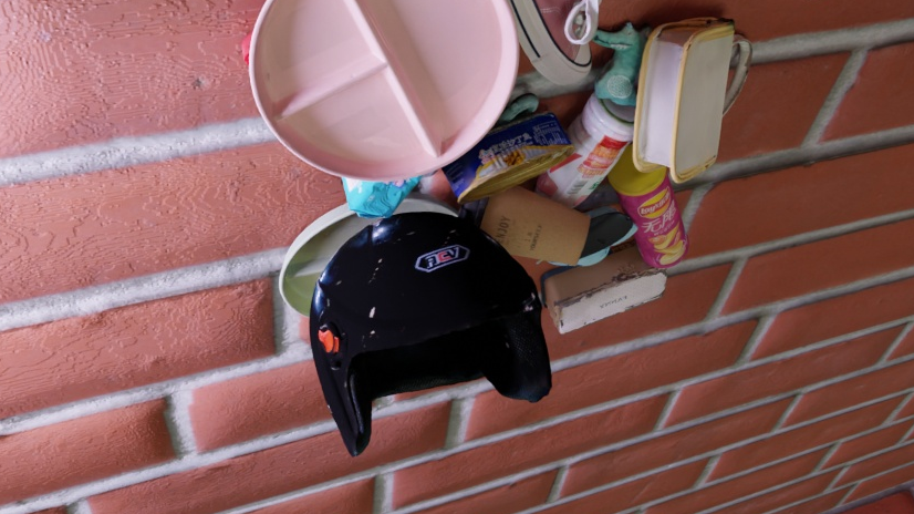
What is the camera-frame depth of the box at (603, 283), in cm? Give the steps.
Edges: (549, 314), (663, 271)
Real size parallel to the image plane ≈ 17.0 cm
Size in pixels = √((663 - 549)² + (314 - 271)²) = 122 px
Focal length ≈ 1020 px
Depth = focal length × real size / size in pixels = 1020 × 17.0 / 122 = 142.1 cm
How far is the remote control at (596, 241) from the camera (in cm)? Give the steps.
Edges: (549, 262), (635, 226)
Real size parallel to the image plane ≈ 11.1 cm
Size in pixels = √((635 - 549)² + (262 - 226)²) = 93 px
Depth = focal length × real size / size in pixels = 1020 × 11.1 / 93 = 121.7 cm
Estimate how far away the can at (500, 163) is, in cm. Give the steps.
Edges: (448, 182), (564, 130)
Real size parallel to the image plane ≈ 13.6 cm
Size in pixels = √((564 - 448)² + (182 - 130)²) = 127 px
Depth = focal length × real size / size in pixels = 1020 × 13.6 / 127 = 109.2 cm
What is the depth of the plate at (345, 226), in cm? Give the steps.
Edges: (286, 304), (437, 201)
Real size parallel to the image plane ≈ 21.3 cm
Size in pixels = √((437 - 286)² + (304 - 201)²) = 183 px
Depth = focal length × real size / size in pixels = 1020 × 21.3 / 183 = 118.7 cm
